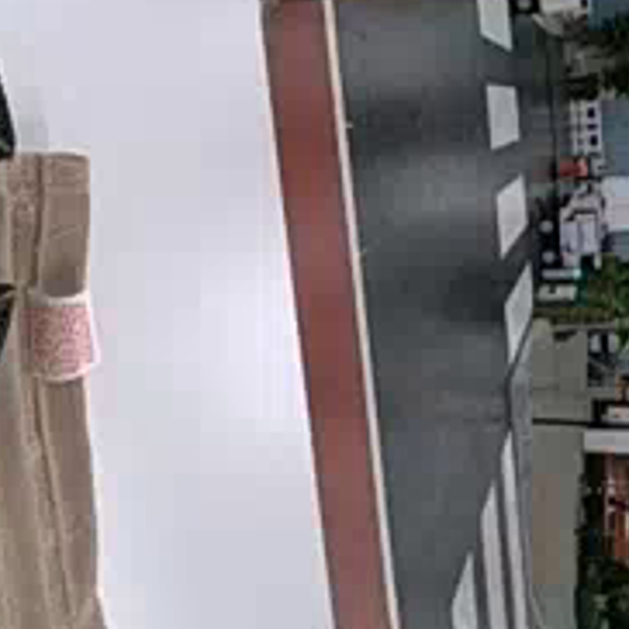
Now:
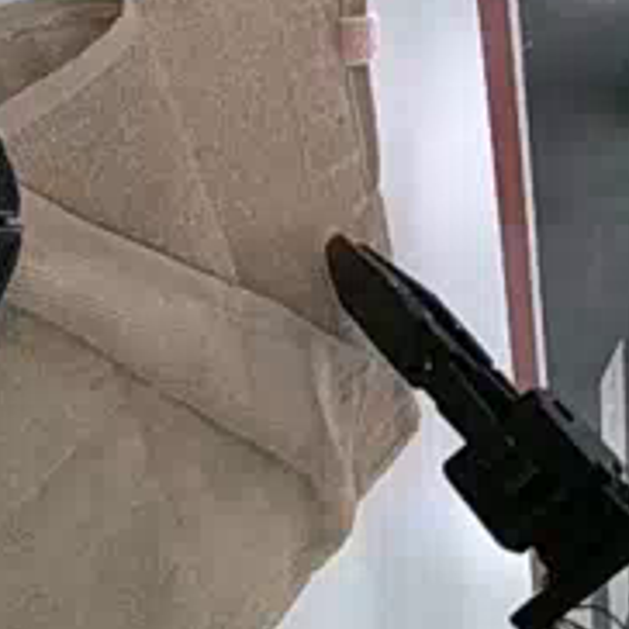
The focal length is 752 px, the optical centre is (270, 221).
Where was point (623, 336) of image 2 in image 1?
[471, 548]
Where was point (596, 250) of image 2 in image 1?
[439, 458]
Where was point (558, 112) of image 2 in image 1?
[396, 316]
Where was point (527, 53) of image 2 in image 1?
[364, 257]
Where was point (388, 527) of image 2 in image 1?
out of view
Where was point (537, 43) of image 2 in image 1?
[374, 247]
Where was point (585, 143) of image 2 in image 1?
[424, 347]
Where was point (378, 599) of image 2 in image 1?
out of view
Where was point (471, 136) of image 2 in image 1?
[284, 409]
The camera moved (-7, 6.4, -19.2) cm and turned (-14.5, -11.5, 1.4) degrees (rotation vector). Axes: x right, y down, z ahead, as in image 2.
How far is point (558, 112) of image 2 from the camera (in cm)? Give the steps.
In image 1: (396, 316)
Lens distortion: small
Corrected for the turn = (396, 316) rotated by (14.5, 11.5, -1.4) degrees = (560, 119)
Shift in y = 119 - 112 = 7 px, too small to triangulate
Estimated depth ~ 345.4 cm
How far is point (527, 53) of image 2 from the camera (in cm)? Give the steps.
In image 1: (364, 257)
Lens distortion: small
Corrected for the turn = (364, 257) rotated by (14.5, 11.5, -1.4) degrees = (527, 56)
Shift in y = 56 - 53 = 3 px, too small to triangulate
Estimated depth ~ 307.5 cm
